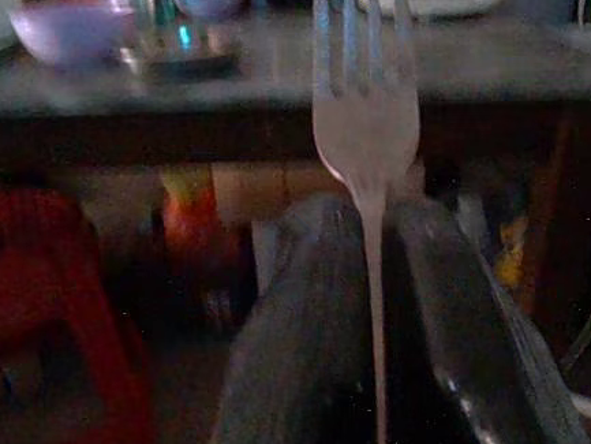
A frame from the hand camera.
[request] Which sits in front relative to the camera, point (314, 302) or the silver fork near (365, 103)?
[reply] That's point (314, 302).
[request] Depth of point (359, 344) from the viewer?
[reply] I'd estimate 6.2 centimeters.
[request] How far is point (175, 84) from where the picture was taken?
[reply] Somewhere near 57.4 centimeters.
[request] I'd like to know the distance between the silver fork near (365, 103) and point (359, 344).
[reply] The distance is about 6.3 centimeters.
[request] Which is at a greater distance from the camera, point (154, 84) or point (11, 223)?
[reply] That would be point (11, 223).
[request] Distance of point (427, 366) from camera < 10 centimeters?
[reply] Yep.
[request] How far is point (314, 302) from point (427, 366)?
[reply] About 1.5 centimeters, straight-line.
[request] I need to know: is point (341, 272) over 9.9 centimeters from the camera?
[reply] Nope.
